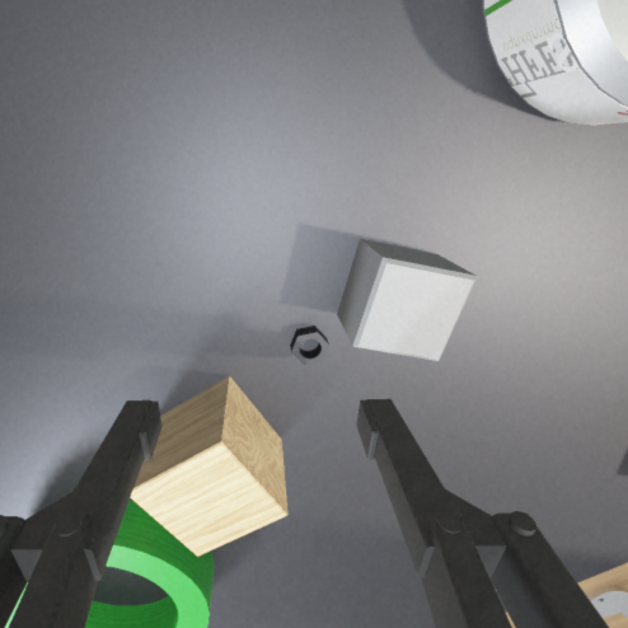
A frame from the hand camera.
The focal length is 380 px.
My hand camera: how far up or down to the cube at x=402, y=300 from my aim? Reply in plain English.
For the arm to point straight at the cube at x=402, y=300, its up/down shift in the gripper's own frame is 3.4 cm up.
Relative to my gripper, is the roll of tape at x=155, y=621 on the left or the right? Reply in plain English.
Relative to my fingers, the roll of tape is on my left.
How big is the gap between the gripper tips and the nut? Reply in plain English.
The nut sits 3.9 cm from the gripper's fingertips.
